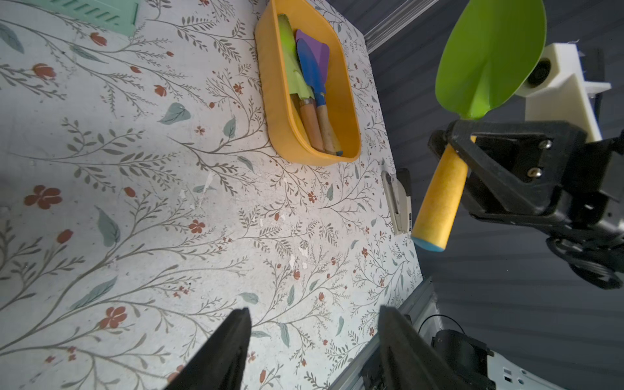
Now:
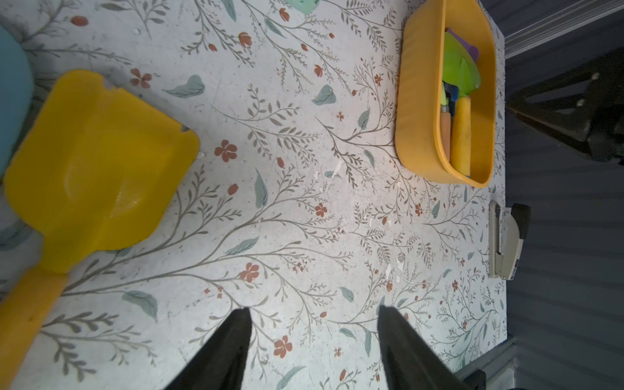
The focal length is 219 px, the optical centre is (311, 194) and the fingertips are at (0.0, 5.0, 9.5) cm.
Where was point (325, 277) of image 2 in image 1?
[218, 290]
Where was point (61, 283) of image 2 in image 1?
out of view
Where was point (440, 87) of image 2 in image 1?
[288, 83]
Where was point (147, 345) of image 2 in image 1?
out of view
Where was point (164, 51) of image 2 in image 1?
out of view
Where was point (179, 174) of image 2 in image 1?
out of view
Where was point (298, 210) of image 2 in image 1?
[167, 234]
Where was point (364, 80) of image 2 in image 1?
[222, 91]
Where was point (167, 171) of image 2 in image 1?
out of view
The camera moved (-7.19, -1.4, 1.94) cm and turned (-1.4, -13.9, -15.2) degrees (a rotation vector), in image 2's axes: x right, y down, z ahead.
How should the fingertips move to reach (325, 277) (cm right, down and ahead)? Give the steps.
Match in image 1: (218, 290)
Lens distortion: small
Without the rotation = (218, 290) rotated by (1.4, 13.9, 15.2) degrees = (257, 258)
Parallax in x = 257 − 325 = -68 px
Pixels from centre = 257 − 311 = -54 px
Depth = (focal length × move right − pixels from centre × move ahead) ÷ parallax = (219 × (-7.19) − (-54) × 1.94) ÷ (-68) = (-1574.61 − (-104.76)) ÷ (-68) = -1469.85 ÷ (-68) = 21.6 cm
Right of the camera ≈ 1.4 cm
Down from the camera ≈ 7.6 cm
From the fingertips = (right, down, depth) − fingertips = (1.4, 7.6, 21.6) − (0.0, 5.0, 9.5) = (1.4, 2.6, 12.1) cm
Between the fingers? no
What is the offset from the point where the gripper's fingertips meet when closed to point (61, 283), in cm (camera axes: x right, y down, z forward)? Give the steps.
Match in image 1: out of view, so can't triangulate
Depth by eye ≈ 11.5 cm
Right of the camera ≈ -13.2 cm
Down from the camera ≈ 4.4 cm
From the fingertips = (right, down, depth) − fingertips = (-13.2, 4.4, 11.5) − (0.0, 5.0, 9.5) = (-13.2, -0.6, 2.0) cm
Between the fingers? no
